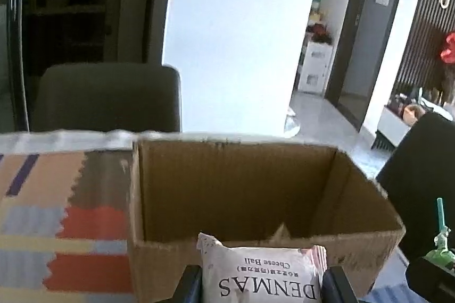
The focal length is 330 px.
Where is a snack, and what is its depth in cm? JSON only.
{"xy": [254, 289], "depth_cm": 10.0}
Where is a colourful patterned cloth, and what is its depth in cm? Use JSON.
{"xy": [15, 260], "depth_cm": 32.0}
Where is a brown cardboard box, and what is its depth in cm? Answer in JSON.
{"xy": [236, 193], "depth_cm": 37.7}
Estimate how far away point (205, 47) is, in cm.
125.9
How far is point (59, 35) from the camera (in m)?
2.481
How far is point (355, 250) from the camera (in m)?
0.261
